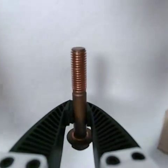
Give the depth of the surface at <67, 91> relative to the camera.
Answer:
15.5 centimeters
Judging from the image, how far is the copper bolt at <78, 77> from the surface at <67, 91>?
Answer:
5.1 centimeters
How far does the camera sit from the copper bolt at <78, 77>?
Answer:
10.7 centimeters
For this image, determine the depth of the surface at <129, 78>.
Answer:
15.6 centimeters
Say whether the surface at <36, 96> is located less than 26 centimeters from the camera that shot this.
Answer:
Yes
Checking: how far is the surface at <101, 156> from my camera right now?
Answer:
7.8 centimeters
